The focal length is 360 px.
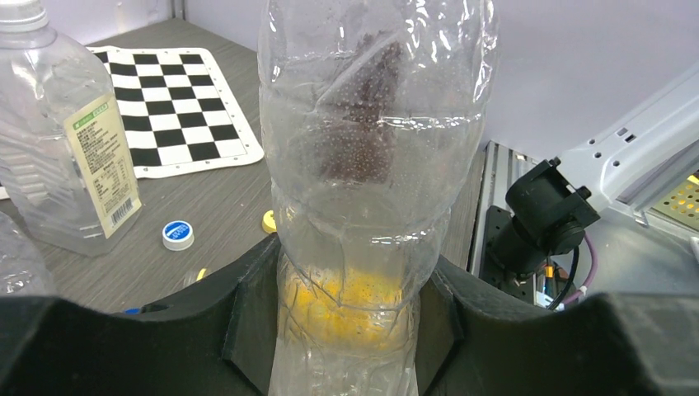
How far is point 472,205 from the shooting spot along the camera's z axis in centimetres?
56.1

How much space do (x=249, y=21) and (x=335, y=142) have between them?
0.78m

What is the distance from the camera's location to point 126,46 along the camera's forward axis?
62.5 centimetres

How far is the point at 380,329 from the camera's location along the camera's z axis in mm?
99

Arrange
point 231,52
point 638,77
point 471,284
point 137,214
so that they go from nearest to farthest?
point 471,284 → point 137,214 → point 638,77 → point 231,52

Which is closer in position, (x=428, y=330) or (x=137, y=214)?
(x=428, y=330)

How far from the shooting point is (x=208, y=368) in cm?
6.8

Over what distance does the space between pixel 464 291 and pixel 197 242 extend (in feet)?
1.19

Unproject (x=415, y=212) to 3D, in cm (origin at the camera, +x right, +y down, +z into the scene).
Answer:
(1.5, 0.3, 8.0)

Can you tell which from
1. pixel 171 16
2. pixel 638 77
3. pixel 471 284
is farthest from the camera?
pixel 171 16

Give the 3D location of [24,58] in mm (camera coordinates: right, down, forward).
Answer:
(-211, -91, 230)

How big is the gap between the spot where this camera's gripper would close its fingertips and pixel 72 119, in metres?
0.24

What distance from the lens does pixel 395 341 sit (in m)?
0.10

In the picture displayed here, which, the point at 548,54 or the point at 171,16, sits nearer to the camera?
the point at 548,54

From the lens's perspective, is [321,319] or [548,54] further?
[548,54]

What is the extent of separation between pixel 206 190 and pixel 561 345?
1.478ft

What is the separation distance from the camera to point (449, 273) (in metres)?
0.10

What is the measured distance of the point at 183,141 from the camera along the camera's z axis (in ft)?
1.61

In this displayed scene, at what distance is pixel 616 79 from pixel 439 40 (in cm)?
67.3

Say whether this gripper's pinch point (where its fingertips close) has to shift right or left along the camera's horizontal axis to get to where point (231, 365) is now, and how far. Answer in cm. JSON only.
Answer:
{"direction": "left", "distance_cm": 2.4}

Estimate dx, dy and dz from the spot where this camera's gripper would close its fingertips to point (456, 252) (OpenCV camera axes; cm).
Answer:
(14.8, 5.4, 33.2)

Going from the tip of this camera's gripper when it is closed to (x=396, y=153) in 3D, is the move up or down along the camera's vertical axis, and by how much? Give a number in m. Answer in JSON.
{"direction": "up", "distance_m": 0.028}

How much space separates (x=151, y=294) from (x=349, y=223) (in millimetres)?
331

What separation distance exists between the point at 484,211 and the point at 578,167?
189 mm

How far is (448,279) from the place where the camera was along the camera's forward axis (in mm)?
96

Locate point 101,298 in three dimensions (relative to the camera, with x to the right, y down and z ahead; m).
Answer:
(-0.228, 0.091, 0.324)

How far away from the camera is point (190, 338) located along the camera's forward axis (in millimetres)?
61
